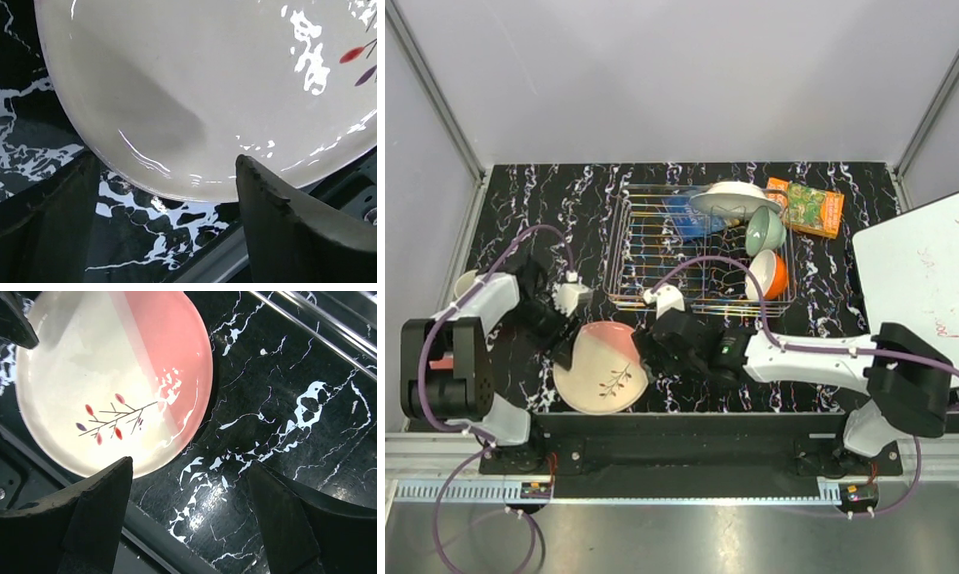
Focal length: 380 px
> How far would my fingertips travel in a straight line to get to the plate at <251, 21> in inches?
2.4
